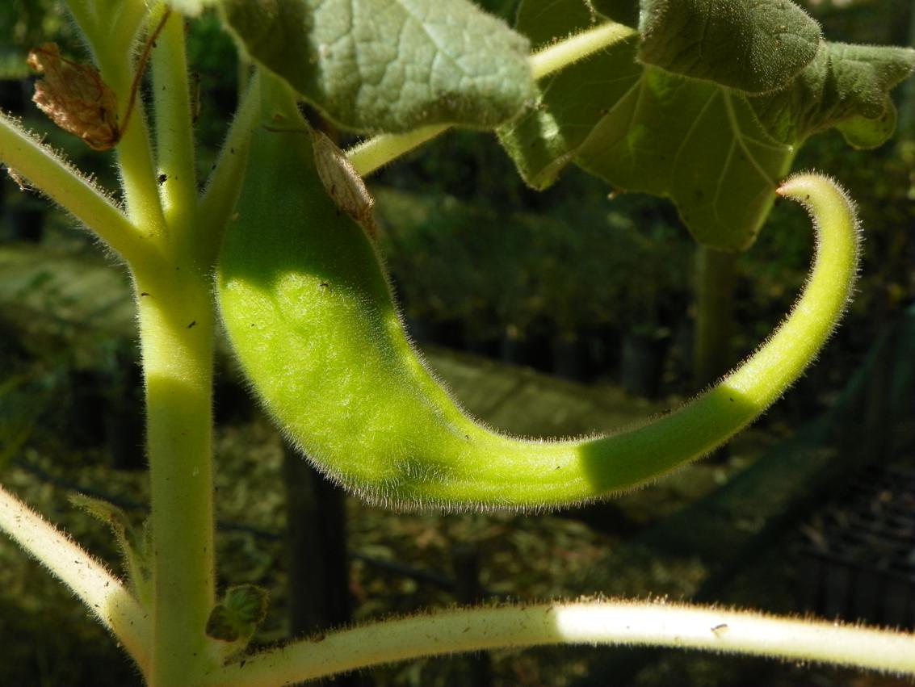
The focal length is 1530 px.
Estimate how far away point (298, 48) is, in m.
0.228
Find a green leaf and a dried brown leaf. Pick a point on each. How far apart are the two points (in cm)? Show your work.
Green leaf: pixel (238, 613), depth ≈ 26.5 cm
Dried brown leaf: pixel (343, 182), depth ≈ 26.1 cm
Difference across the image ≈ 7.7 cm
Depth difference = 26.5 − 26.1 = 0.4 cm
Total distance = √(difference across the image² + depth difference²) = √(7.7² + 0.4²) = 7.7 cm
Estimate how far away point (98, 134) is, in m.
0.254
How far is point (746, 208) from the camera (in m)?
0.355
